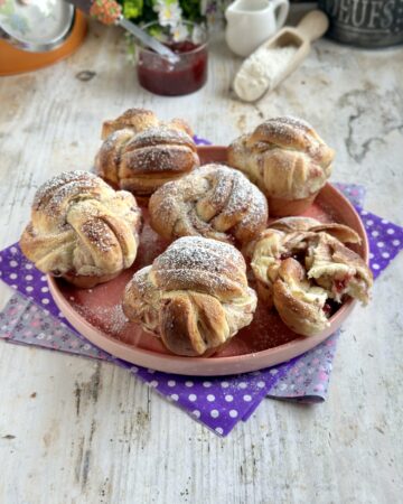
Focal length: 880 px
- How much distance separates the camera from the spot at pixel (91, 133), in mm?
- Estimated at 938 millimeters.
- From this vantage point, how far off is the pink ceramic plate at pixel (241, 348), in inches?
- I'd estimate 26.7 inches.
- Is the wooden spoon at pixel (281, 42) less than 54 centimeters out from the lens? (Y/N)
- N.
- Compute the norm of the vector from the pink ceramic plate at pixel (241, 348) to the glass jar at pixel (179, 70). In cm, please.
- It comes to 40.2 centimeters.
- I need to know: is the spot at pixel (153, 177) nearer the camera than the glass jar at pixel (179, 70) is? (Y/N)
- Y.
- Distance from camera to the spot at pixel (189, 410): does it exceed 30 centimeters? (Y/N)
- Y.
